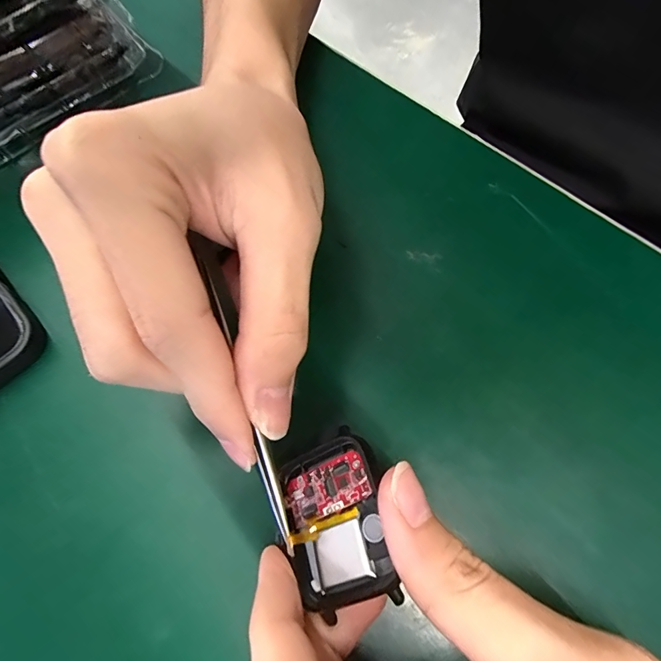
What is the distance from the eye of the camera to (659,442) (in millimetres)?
141

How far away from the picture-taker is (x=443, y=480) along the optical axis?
13.9cm

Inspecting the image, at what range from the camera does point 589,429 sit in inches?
5.74

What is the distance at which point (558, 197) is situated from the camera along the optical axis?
18.5cm

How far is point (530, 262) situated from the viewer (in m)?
0.174

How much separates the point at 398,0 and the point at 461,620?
6.152ft

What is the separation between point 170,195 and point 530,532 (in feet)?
0.501

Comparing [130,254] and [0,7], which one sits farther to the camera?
[0,7]

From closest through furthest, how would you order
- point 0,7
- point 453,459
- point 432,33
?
point 453,459, point 0,7, point 432,33

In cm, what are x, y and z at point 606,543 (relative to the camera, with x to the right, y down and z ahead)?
(8.9, 6.8, 12.8)

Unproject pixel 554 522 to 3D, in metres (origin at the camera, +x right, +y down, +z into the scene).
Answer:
(0.075, 0.064, 0.133)

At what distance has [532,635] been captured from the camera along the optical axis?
86 millimetres

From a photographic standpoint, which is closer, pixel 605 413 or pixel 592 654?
pixel 592 654

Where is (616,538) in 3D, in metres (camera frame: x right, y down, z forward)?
(0.092, 0.067, 0.129)

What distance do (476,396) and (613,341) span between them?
0.059 metres

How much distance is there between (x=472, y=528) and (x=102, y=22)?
309 mm

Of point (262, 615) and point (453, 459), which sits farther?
point (453, 459)

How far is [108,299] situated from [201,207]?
3.7 centimetres

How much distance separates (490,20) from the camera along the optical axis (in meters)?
0.310

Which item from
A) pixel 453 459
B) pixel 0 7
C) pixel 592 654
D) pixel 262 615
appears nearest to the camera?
pixel 592 654

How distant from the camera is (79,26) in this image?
8.28 inches

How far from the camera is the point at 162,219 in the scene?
103mm

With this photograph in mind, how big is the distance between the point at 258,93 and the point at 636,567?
202mm
